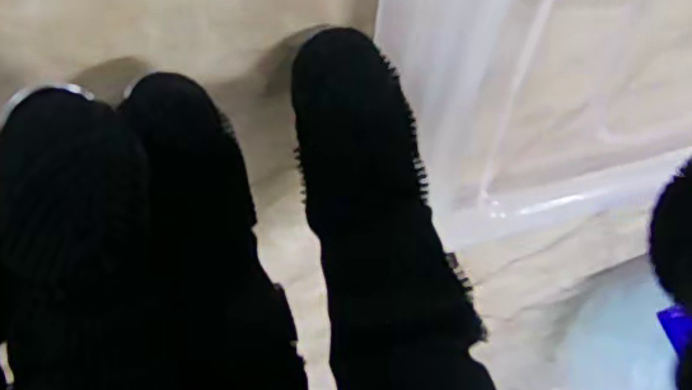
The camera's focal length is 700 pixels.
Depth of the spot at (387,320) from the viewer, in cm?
Around 10.1 cm.

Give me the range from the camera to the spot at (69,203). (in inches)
3.1 in from the camera.

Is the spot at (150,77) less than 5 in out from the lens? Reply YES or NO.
YES

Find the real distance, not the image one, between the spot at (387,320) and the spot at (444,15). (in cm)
It comes to 5.5 cm.

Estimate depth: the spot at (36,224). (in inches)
The spot at (36,224) sits about 3.1 in away.

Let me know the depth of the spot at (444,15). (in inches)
Estimated at 4.8 in.

